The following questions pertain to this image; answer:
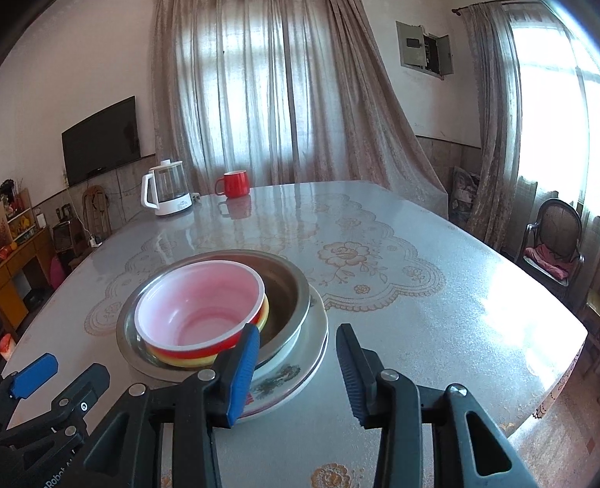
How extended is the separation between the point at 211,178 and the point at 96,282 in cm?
165.9

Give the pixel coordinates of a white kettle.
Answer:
(167, 191)

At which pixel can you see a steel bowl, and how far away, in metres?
(291,294), 0.207 metres

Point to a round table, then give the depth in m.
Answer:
(438, 325), 0.233 m

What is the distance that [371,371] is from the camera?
2.95 inches

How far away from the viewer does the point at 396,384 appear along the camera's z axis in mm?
65

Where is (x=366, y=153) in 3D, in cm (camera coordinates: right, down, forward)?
(52.4, -73.0, 175.3)

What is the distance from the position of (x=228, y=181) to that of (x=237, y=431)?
2.496ft

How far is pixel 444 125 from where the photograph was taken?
2057 millimetres

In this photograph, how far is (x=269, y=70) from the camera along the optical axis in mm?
1542

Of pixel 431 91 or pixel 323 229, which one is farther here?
pixel 431 91

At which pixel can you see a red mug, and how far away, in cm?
(235,184), 78.3 cm

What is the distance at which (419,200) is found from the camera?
183.4 centimetres

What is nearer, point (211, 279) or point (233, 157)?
point (211, 279)

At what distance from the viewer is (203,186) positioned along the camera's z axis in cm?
186.5

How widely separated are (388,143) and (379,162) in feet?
0.674

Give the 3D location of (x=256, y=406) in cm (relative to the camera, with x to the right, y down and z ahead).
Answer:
(-2.9, 10.6, 12.8)

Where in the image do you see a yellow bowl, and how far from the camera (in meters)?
[194, 360], 0.138 meters

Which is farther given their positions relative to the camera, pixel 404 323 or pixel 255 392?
pixel 404 323

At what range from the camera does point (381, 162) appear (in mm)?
1736

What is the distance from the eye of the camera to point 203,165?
1.802 m

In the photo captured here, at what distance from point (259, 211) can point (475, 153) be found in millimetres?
2731
